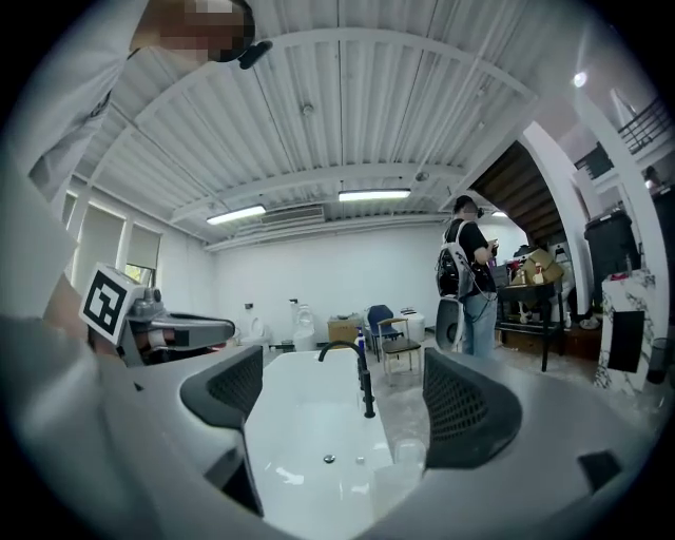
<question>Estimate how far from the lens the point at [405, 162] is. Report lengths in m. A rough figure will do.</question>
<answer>2.01 m</answer>
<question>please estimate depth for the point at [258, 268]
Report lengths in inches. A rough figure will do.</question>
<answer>134 in</answer>
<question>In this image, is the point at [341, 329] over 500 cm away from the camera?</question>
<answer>no</answer>
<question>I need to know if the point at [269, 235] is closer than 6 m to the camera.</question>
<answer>yes</answer>
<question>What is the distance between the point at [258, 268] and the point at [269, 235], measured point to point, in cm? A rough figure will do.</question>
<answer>85 cm</answer>
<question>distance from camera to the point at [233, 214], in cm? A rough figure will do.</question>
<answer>228 cm</answer>
